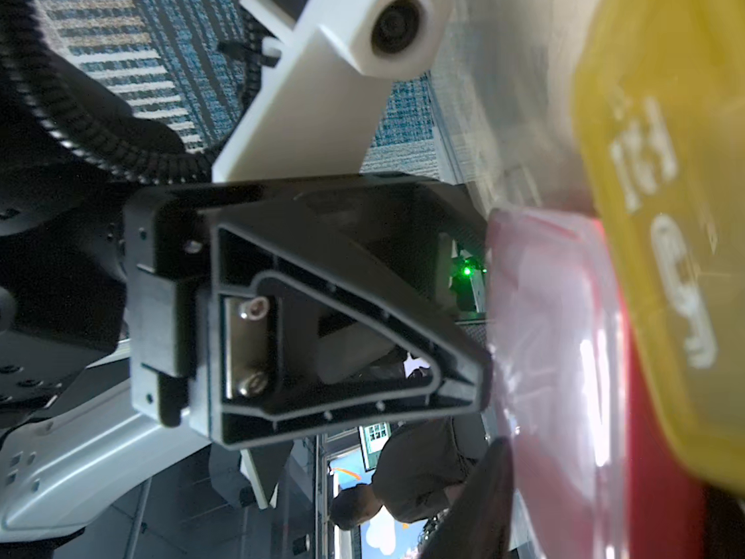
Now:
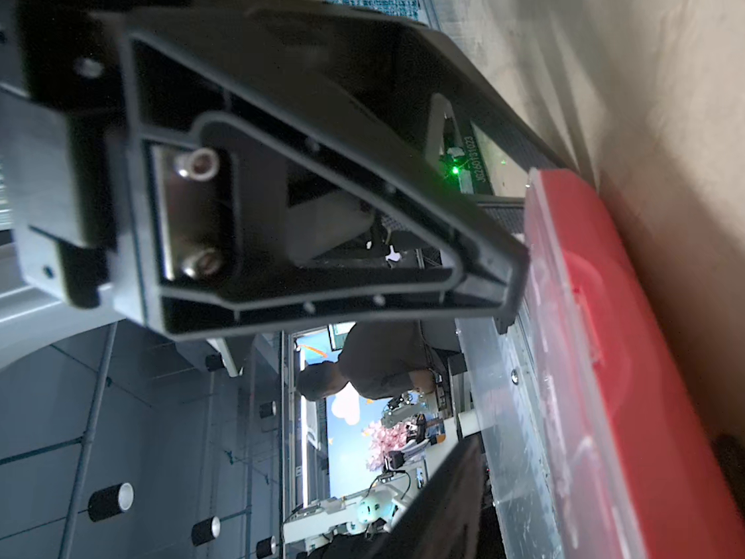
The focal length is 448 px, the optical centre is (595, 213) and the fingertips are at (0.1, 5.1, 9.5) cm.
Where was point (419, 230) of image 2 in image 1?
[407, 345]
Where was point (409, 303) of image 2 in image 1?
[403, 406]
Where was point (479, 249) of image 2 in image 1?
[455, 358]
